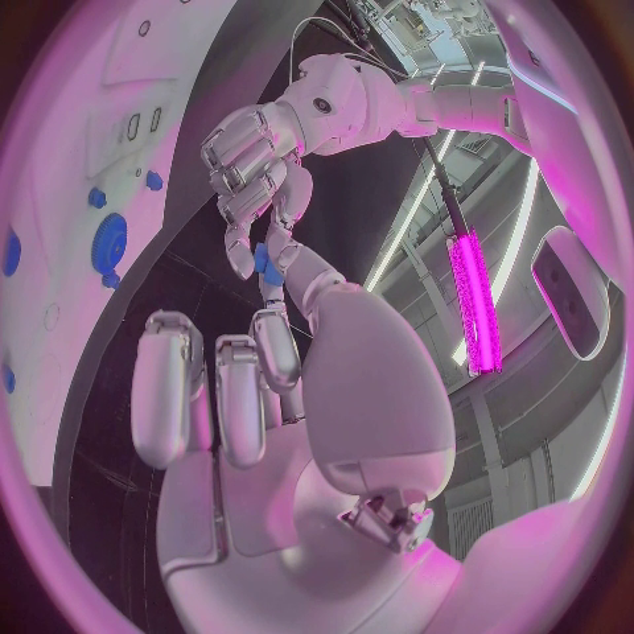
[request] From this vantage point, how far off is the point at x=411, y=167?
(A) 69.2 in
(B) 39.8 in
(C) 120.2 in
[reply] B
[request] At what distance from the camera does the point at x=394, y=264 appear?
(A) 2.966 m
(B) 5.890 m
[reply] A
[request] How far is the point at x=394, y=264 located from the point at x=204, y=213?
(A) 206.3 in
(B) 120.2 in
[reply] B
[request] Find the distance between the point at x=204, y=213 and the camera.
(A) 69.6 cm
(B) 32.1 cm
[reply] A
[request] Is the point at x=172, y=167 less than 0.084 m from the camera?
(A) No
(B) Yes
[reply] A
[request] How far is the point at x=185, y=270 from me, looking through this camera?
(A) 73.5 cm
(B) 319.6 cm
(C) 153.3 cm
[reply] A
